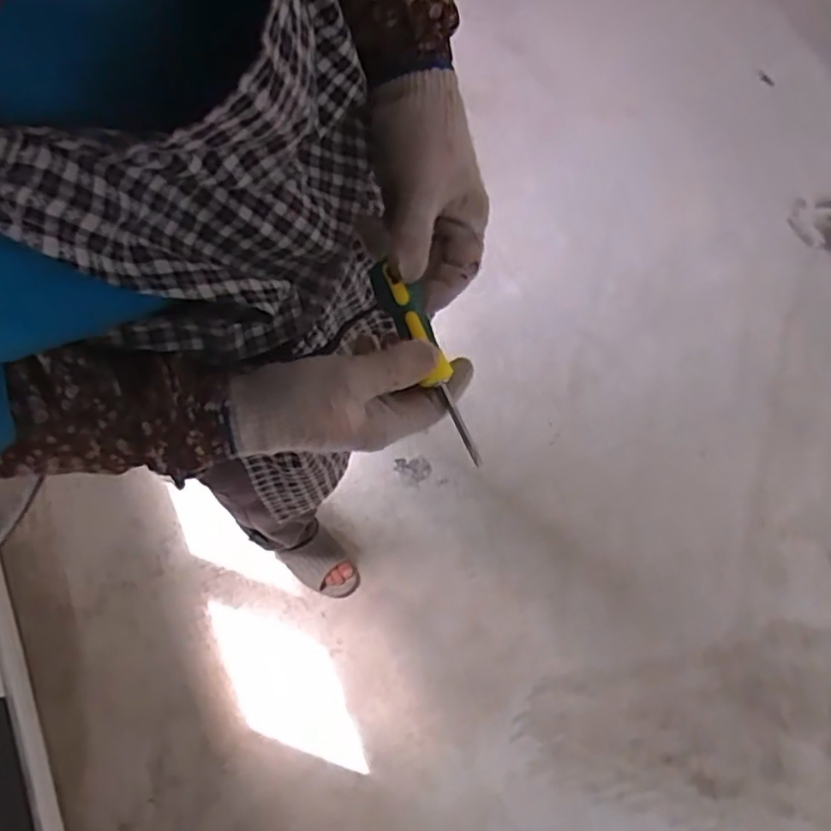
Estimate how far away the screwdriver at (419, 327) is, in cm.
44.4
